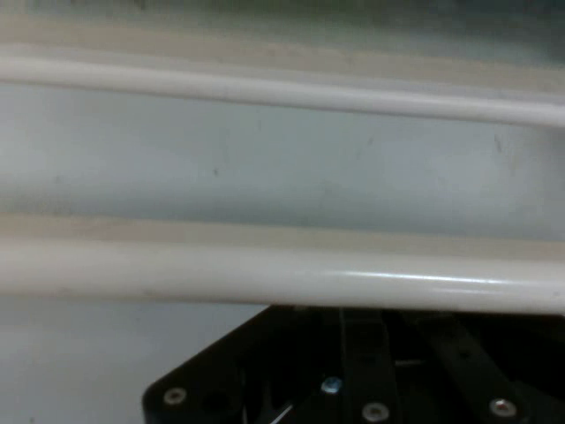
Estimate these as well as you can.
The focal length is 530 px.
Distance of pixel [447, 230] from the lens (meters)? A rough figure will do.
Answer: Looks like 0.31m.
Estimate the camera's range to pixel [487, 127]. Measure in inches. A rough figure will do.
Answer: Estimated at 13in.
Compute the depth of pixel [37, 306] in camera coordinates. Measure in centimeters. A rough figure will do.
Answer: 26cm or so.
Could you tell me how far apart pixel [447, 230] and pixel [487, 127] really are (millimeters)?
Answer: approx 78mm
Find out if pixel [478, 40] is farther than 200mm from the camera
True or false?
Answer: True.
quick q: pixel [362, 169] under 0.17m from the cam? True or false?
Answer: False.
